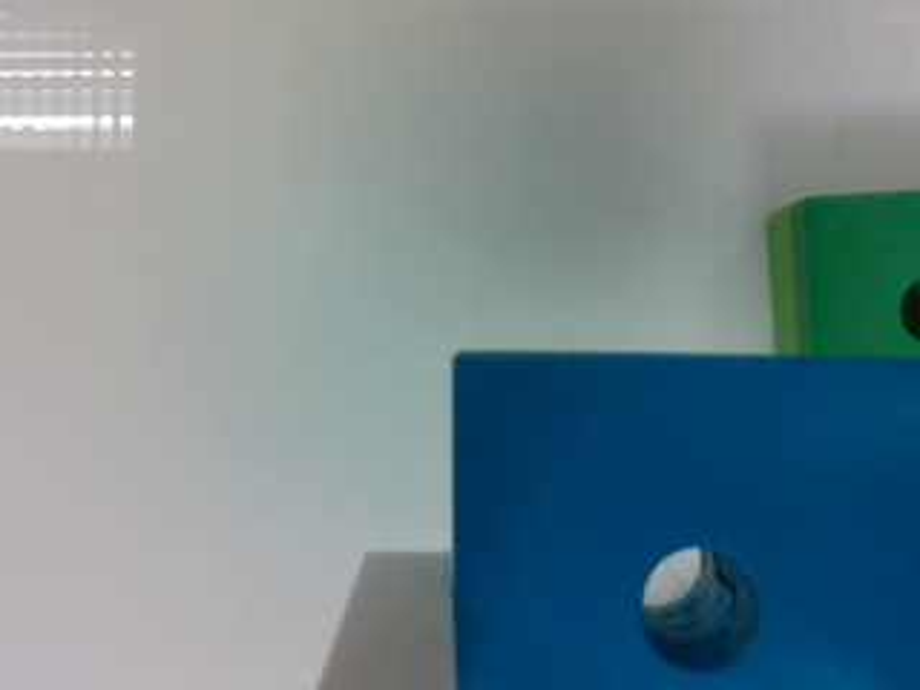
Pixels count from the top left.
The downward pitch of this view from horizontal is 89°.
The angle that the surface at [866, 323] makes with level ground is 1°.
